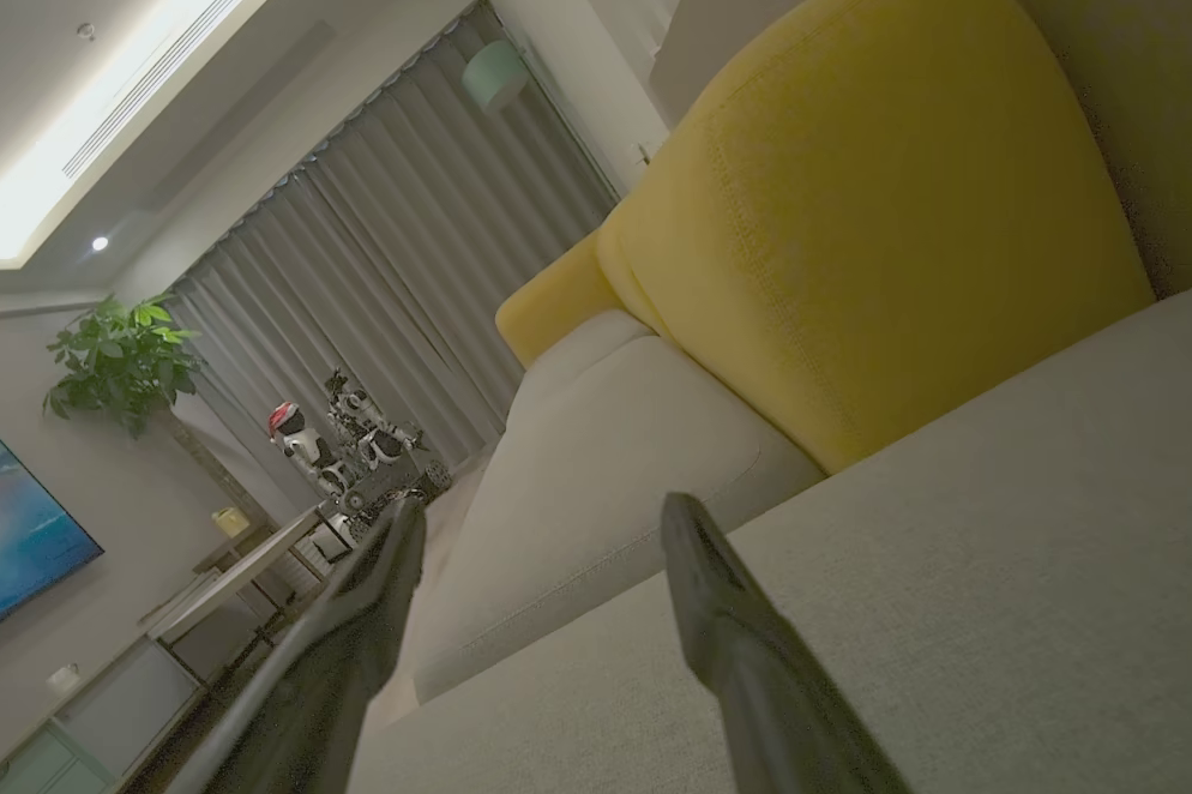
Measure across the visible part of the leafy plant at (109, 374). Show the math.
Actual size ≈ 73.9 cm
Opposite edges: (59, 416), (170, 326)
Apparent size = √((170 − 59)² + (416 − 326)²) = 143 px
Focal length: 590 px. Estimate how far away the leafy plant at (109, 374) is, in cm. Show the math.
Distance = focal length × actual size / apparent size = 590 × 73.9 / 143 = 304.9 cm
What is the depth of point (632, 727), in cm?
33.8
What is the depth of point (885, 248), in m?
0.486
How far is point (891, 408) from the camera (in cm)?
53.6
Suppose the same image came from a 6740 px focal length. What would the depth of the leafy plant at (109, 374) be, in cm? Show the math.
Distance = focal length × actual size / apparent size = 6740 × 73.9 / 143 = 3483.1 cm
